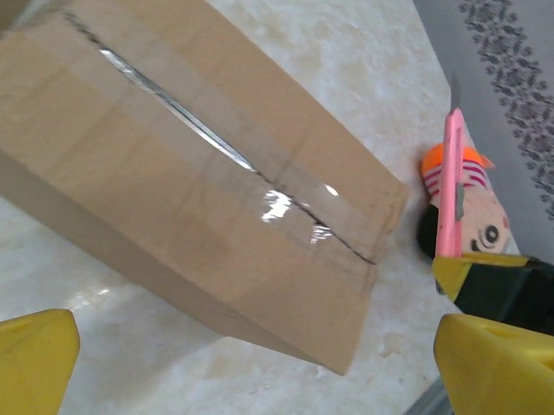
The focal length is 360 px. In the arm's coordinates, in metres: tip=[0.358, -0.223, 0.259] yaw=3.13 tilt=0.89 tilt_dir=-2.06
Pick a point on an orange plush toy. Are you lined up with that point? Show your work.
Orange plush toy: pixel (485, 222)
Where the gripper would land if lowered vertically: (107, 316)
Offset right in the image ≈ 0.400 m
Offset up in the image ≈ 0.110 m
Image right, in the arm's axes = (cos(yaw), sin(yaw)) = (cos(3.13), sin(3.13)) = (-1.000, 0.012)
Image up, in the arm's axes = (-sin(yaw), cos(yaw)) = (-0.012, -1.000)
Move = offset right × image right + offset up × image up = 0.400 × (-1.000, 0.012) + 0.110 × (-0.012, -1.000) = (-0.401, -0.105) m
Goal = tip + move = (0.358, -0.223) + (-0.401, -0.105) = (-0.043, -0.328) m
Distance to move = √((-0.401)² + (-0.105)²) = 0.415 m
Lined up (within 0.02 m)? 0.415 ≥ 0.02, so no
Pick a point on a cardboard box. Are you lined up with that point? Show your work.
Cardboard box: pixel (127, 117)
Where the gripper would land if lowered vertically: (107, 316)
Offset right in the image ≈ -0.028 m (measured parallel to the ground, though from here the point appears right of the landing spot)
Offset up in the image ≈ 0.092 m
Image right, in the arm's axes = (cos(yaw), sin(yaw)) = (cos(3.13), sin(3.13)) = (-1.000, 0.012)
Image up, in the arm's axes = (-sin(yaw), cos(yaw)) = (-0.012, -1.000)
Move = offset right × image right + offset up × image up = -0.028 × (-1.000, 0.012) + 0.092 × (-0.012, -1.000) = (0.027, -0.092) m
Goal = tip + move = (0.358, -0.223) + (0.027, -0.092) = (0.385, -0.315) m
Distance to move = √(0.027² + (-0.092)²) = 0.096 m
Lined up (within 0.02 m)? 0.096 ≥ 0.02, so no
